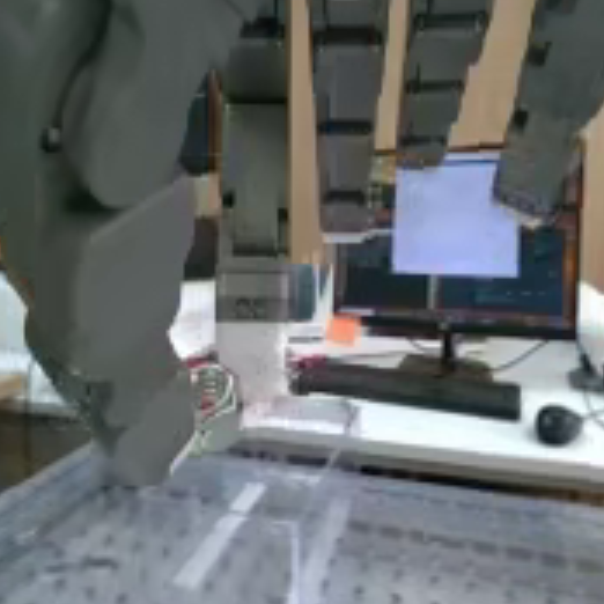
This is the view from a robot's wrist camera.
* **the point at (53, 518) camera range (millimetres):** 385
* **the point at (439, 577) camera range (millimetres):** 325
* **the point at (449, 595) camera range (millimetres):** 309
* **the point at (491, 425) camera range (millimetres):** 800
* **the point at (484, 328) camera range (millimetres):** 1030
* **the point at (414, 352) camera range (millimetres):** 1252
